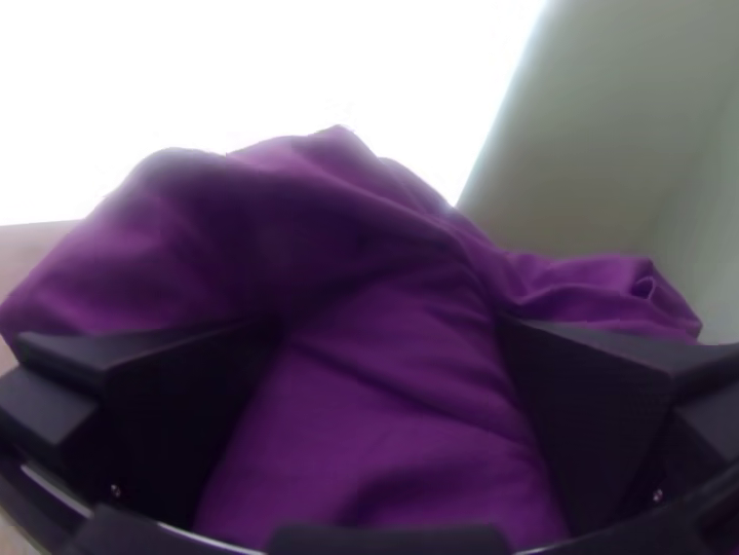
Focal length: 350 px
Distance from camera: which is greater, the spot at column 467, row 36 or the spot at column 594, row 201? The spot at column 594, row 201
Camera distance of the spot at column 399, row 81, in cm? 45.8 centimeters
Okay, how far behind the spot at column 527, row 368 does the spot at column 527, row 87 sit, in cm? 41.0 centimeters
Of the spot at column 441, row 30 and the spot at column 512, row 139, which has the smaller depth? The spot at column 441, row 30
